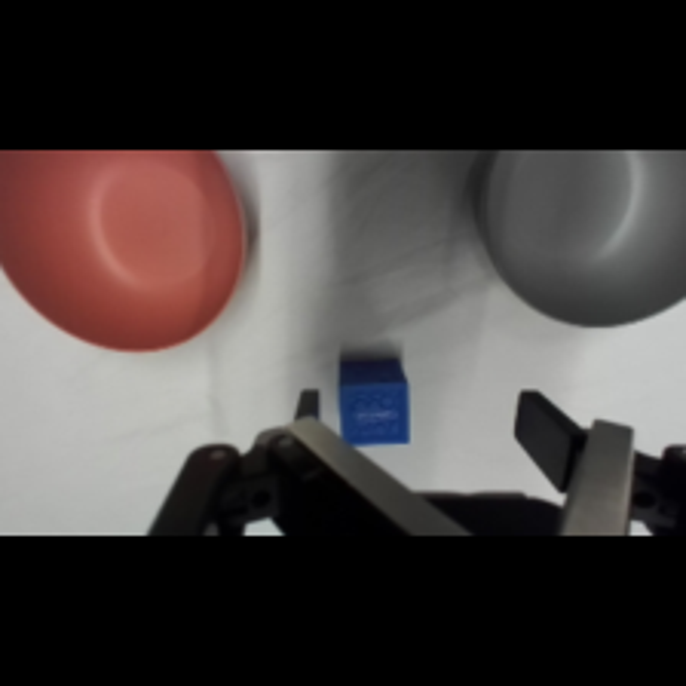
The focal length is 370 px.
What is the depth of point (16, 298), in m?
0.326
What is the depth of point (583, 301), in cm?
28.8
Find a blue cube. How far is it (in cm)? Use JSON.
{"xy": [375, 396], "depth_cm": 29.8}
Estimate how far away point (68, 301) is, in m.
0.285
